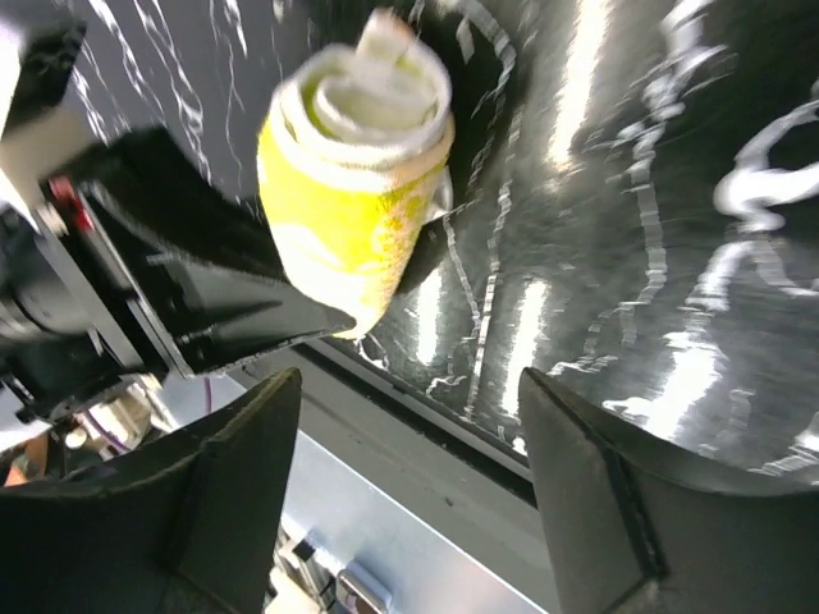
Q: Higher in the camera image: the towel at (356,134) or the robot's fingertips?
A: the towel at (356,134)
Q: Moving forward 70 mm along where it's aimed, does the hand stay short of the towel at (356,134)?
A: nope
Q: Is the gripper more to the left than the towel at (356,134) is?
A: nope
